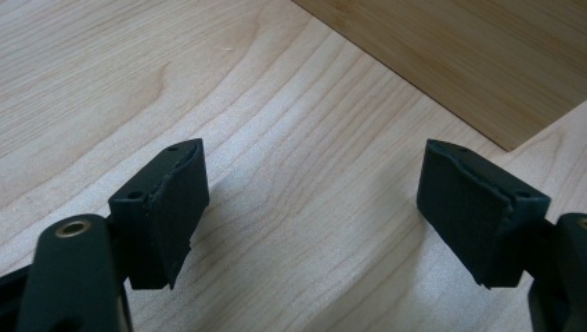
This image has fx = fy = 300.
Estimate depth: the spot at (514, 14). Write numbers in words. eighty-five millimetres
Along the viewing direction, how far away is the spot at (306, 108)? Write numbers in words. one hundred twenty millimetres
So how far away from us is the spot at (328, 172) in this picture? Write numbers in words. one hundred eight millimetres
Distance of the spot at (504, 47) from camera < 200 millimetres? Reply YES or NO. YES
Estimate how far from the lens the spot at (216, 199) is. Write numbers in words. one hundred two millimetres
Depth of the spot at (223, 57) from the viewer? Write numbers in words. one hundred thirty millimetres
